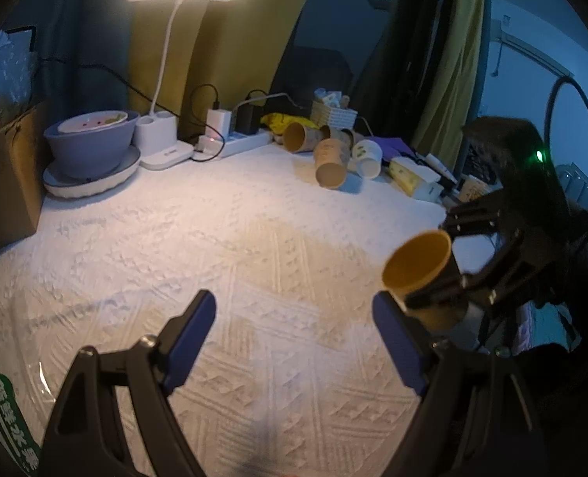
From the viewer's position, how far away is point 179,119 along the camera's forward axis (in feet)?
1.267

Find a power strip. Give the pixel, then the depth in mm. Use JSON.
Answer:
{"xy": [239, 138], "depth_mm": 448}

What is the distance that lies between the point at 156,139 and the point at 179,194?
0.479ft

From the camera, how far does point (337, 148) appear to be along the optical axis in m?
0.402

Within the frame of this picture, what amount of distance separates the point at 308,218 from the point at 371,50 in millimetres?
1057

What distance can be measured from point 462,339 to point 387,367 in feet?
0.382

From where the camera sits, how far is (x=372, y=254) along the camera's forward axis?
28.9cm

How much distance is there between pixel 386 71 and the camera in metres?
0.976

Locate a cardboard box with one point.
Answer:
(6, 175)

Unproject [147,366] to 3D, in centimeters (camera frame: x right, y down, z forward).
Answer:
(-4.8, 4.2, 5.9)

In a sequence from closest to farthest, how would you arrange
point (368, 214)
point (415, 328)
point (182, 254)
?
point (415, 328)
point (182, 254)
point (368, 214)

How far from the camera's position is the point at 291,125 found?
49.7 centimetres

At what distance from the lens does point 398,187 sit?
49.8 centimetres

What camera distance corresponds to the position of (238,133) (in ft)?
1.550

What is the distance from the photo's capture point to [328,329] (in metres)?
0.190

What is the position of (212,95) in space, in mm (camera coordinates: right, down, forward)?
(-163, -285, 397)

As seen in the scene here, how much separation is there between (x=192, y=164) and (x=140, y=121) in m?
0.127

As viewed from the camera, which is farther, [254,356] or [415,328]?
[254,356]

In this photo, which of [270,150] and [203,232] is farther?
[270,150]

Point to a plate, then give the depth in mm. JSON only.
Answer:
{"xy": [92, 186], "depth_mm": 223}
